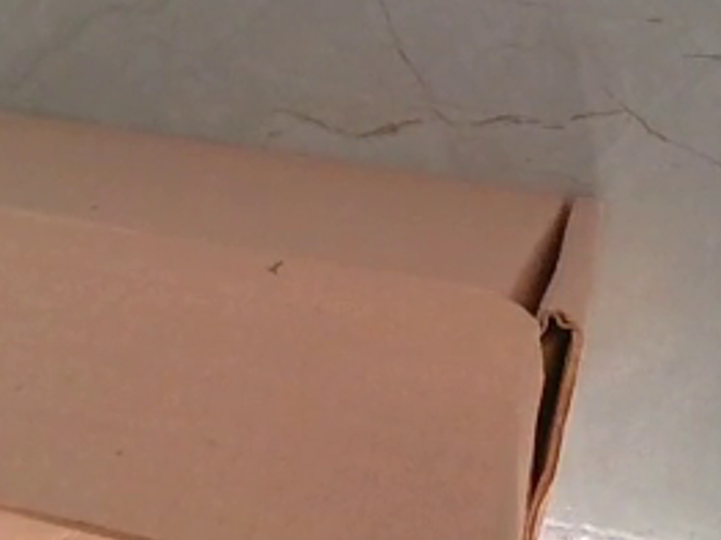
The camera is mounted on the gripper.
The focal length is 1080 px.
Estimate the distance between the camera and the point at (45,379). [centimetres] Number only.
9.9
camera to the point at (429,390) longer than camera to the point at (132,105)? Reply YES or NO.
NO.
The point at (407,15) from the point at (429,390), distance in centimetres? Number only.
12.1
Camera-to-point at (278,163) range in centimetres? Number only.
20.8
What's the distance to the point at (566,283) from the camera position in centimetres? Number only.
18.1
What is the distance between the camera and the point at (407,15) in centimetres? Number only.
20.5
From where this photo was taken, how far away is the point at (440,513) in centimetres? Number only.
8.8
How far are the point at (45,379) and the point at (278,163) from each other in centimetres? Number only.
11.4
